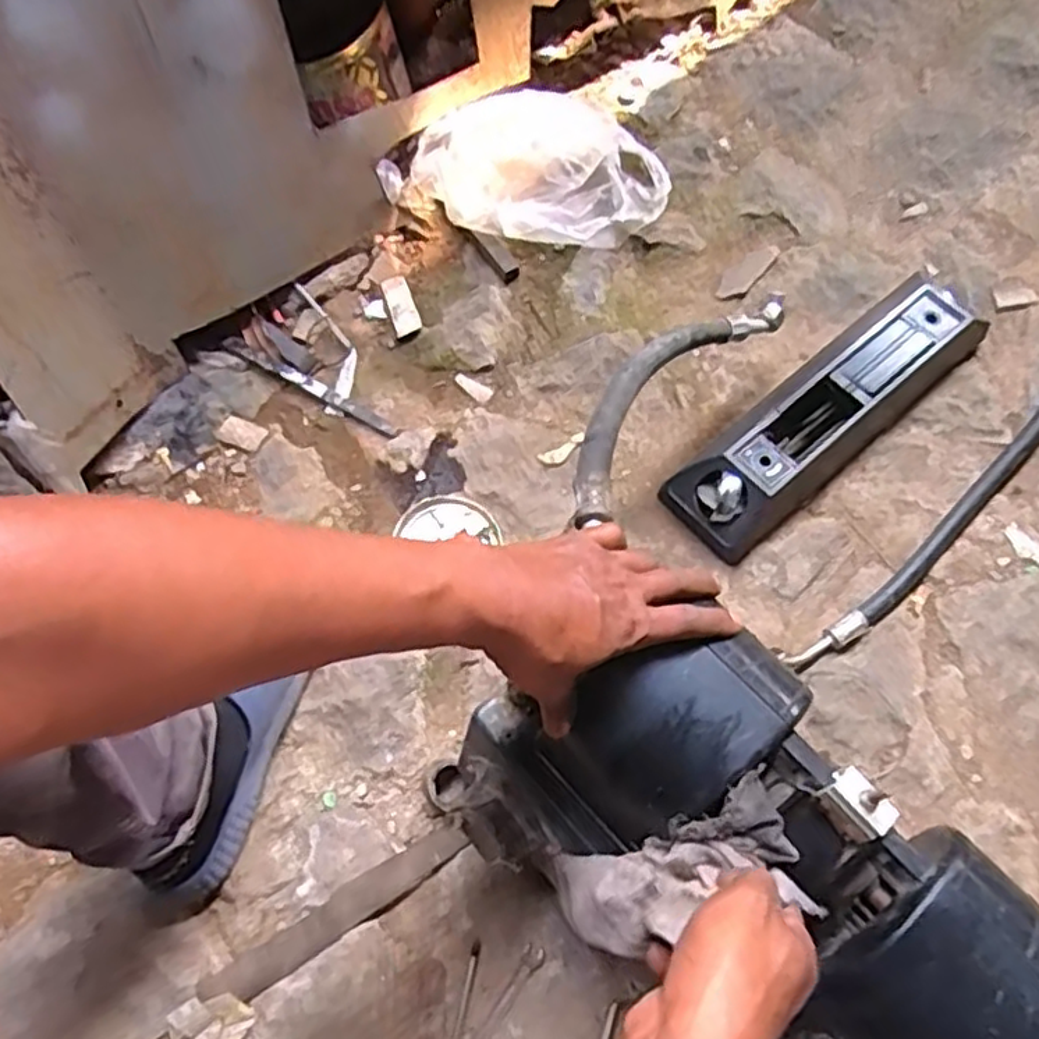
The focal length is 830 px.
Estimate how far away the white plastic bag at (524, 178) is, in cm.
94.7
